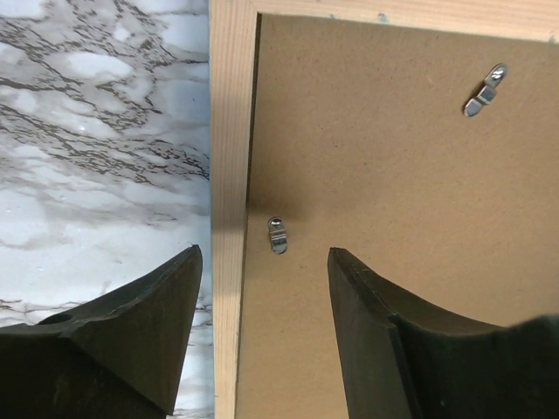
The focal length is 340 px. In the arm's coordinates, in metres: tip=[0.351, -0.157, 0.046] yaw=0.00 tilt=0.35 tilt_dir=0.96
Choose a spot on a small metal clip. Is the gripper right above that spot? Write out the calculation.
Small metal clip: at (276, 227)
Going straight down, the gripper lands at: (258, 222)
Error right in the image ≈ 0.009 m
Error up in the image ≈ -0.003 m
Image right, in the arm's axes = (cos(yaw), sin(yaw)) = (cos(0.00), sin(0.00)) = (1.000, 0.000)
Image up, in the arm's axes = (-sin(yaw), cos(yaw)) = (0.000, 1.000)
Move = error right × image right + error up × image up = 0.009 × (1.000, 0.000) + (-0.003) × (0.000, 1.000) = (0.009, -0.003) m
Target = tip + move = (0.351, -0.157) + (0.009, -0.003) = (0.360, -0.160) m
Length of the move = √(0.009² + (-0.003)²) = 0.009 m
Lined up (within 0.02 m)? 0.009 < 0.02, so yes
